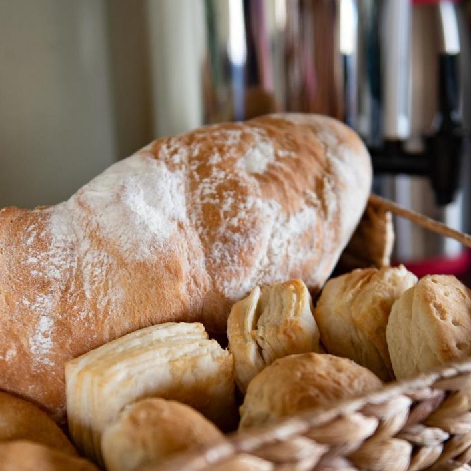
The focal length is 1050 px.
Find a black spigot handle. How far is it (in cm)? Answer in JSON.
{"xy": [435, 142], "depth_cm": 77.0}
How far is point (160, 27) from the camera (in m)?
0.795
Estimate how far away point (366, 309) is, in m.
0.559
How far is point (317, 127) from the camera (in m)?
0.669
